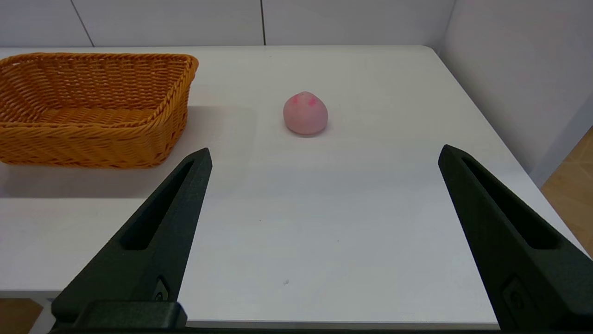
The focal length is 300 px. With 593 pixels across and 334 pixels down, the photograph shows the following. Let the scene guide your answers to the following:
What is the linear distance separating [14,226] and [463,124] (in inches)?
23.91

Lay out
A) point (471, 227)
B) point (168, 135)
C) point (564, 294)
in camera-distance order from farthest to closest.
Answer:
point (168, 135)
point (471, 227)
point (564, 294)

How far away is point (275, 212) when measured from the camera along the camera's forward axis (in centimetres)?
34.5

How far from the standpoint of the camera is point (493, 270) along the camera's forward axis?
0.09 m

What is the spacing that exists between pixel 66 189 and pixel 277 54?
1.535 feet

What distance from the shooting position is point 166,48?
27.80 inches

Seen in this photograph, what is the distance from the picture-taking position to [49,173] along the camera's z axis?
1.312 feet

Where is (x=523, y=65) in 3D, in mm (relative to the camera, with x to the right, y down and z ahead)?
(329, -148, 432)

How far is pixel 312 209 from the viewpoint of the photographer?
0.35 metres

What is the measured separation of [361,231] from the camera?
12.72 inches

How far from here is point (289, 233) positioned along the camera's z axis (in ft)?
1.06

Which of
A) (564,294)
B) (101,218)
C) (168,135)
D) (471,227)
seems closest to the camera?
(564,294)

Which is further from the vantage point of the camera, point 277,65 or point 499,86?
point 277,65

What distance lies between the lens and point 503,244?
8.2 cm

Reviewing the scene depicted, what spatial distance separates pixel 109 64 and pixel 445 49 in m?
0.68

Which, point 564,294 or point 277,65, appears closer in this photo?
point 564,294

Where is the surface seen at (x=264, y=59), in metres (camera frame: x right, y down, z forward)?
(-0.071, -0.234, 0.647)

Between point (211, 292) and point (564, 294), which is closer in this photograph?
point (564, 294)

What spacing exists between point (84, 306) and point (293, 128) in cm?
40.1

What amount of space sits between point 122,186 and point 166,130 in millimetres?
90

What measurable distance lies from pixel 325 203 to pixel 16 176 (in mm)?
411

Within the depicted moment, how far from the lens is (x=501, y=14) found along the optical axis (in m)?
0.48

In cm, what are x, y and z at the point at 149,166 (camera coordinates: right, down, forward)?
(-19.9, -0.1, 40.1)
